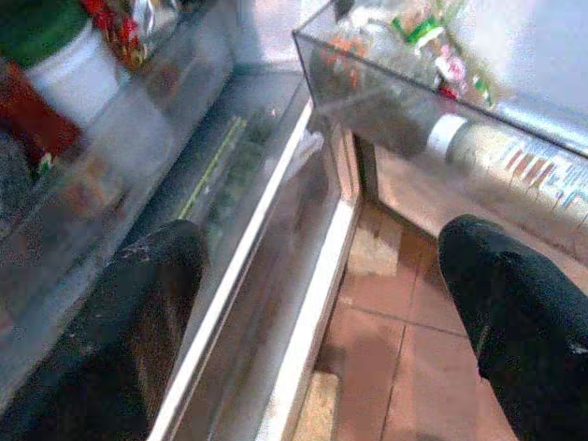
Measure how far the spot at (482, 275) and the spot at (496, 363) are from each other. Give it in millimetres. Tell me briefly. Approximately 17mm.
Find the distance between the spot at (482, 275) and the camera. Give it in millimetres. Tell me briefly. Roughly 78mm from the viewpoint.
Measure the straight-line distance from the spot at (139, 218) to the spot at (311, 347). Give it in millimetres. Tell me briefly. roughly 328mm
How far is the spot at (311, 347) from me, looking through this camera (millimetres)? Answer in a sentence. The camera is 584mm from the spot at (311, 347).
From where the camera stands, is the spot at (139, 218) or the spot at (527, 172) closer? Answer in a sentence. That would be the spot at (527, 172).
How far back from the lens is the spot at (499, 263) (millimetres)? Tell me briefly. About 73mm from the camera.
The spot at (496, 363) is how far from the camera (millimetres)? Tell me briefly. 73mm.
